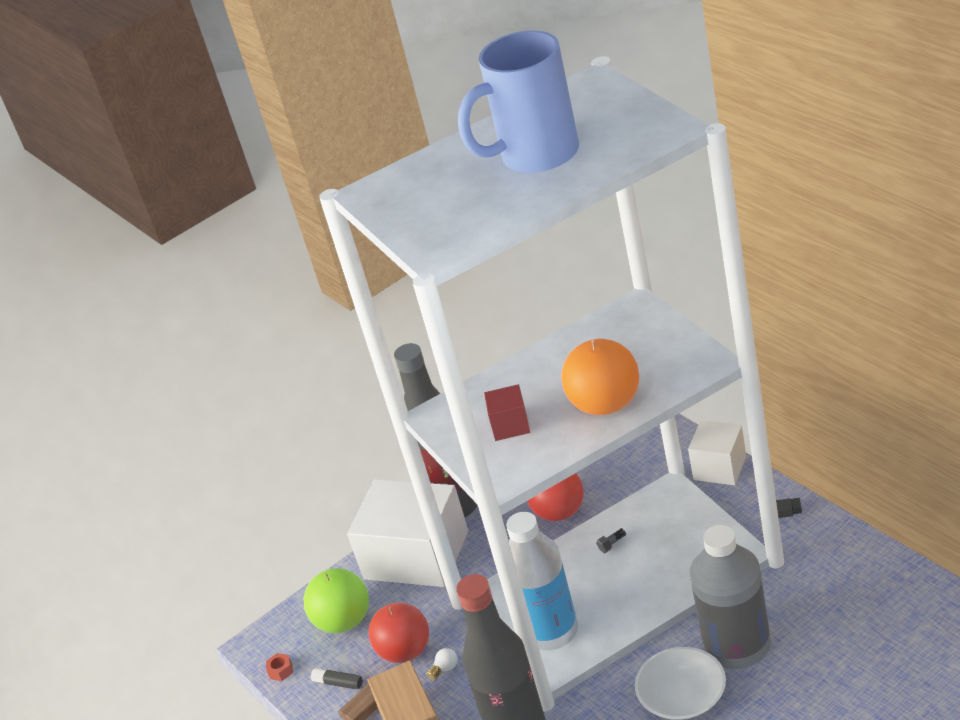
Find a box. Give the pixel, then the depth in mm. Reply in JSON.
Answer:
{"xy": [403, 533], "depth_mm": 1778}

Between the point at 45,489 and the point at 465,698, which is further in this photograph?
the point at 45,489

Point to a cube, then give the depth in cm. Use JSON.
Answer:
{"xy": [717, 452], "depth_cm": 181.1}

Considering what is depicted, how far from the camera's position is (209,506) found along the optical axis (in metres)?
3.190

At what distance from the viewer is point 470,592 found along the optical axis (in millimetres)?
1472

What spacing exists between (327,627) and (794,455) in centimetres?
81.8

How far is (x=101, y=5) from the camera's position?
3.807 meters

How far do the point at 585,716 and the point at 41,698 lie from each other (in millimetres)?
1553

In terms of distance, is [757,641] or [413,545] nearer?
[757,641]

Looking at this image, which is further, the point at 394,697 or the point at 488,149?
the point at 394,697

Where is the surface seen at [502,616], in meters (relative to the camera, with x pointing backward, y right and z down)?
(-1.740, 0.024, 0.273)

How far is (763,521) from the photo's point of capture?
1688 millimetres

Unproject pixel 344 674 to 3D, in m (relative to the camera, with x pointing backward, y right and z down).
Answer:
(-1.722, -0.143, 0.331)

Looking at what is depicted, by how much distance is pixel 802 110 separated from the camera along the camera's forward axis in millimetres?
1868

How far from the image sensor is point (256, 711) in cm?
275.8

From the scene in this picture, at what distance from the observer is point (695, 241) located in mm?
3528

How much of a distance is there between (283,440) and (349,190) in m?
1.897

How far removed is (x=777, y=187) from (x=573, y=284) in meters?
1.526

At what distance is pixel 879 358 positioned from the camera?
2007 mm
